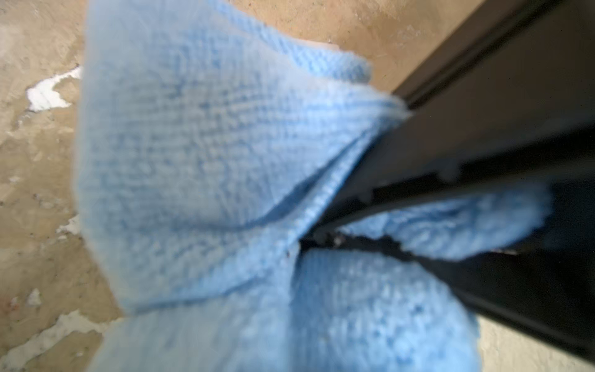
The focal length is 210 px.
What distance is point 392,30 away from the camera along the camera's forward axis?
0.507ft

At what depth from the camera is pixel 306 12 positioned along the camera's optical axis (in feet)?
0.469

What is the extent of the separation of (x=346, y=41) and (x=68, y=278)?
19.3 centimetres

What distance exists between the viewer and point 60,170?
96 millimetres

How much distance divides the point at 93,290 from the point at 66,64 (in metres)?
0.106

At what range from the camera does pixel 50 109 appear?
100 millimetres

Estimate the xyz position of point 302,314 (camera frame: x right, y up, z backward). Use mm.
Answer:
(1, -25, -43)

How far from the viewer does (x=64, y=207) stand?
0.305 ft

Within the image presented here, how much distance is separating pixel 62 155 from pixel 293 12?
0.150 m

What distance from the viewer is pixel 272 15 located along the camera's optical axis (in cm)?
13.7

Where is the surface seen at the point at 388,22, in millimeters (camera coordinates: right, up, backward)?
(69, 112, -155)

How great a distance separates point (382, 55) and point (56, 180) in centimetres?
19.7

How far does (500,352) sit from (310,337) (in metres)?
0.149

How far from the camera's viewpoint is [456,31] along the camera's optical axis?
48 mm

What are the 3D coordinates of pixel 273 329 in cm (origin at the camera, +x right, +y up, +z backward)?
(-0.4, -2.5, -3.8)

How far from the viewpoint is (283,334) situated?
39 millimetres

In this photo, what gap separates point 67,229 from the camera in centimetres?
9.1
